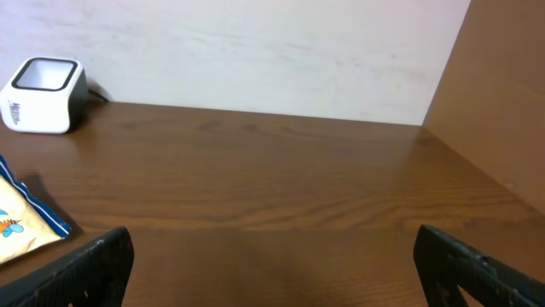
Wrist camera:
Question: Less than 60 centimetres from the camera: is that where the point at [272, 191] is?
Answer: Yes

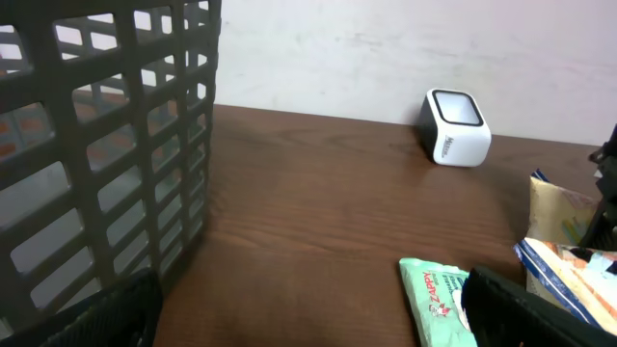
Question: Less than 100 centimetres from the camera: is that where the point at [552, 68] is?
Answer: Yes

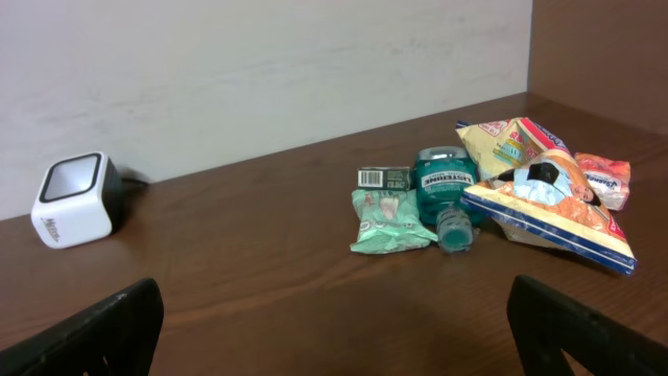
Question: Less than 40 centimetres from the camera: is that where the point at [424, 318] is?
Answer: Yes

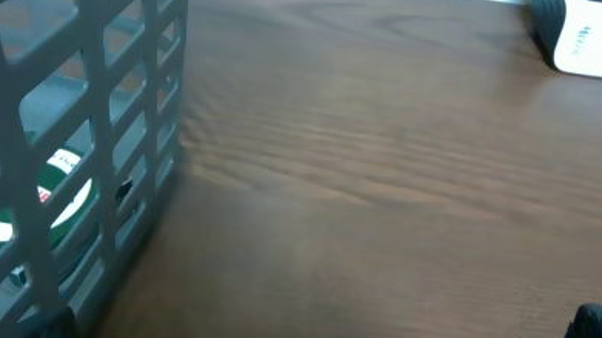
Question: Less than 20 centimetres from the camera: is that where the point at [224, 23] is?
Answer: No

